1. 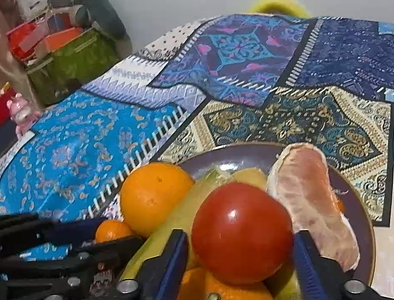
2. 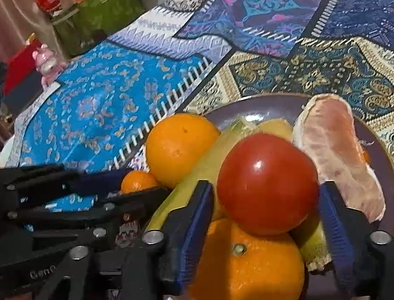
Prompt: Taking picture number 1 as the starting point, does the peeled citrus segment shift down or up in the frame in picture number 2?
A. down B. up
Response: B

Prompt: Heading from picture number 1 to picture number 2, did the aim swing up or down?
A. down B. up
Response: A

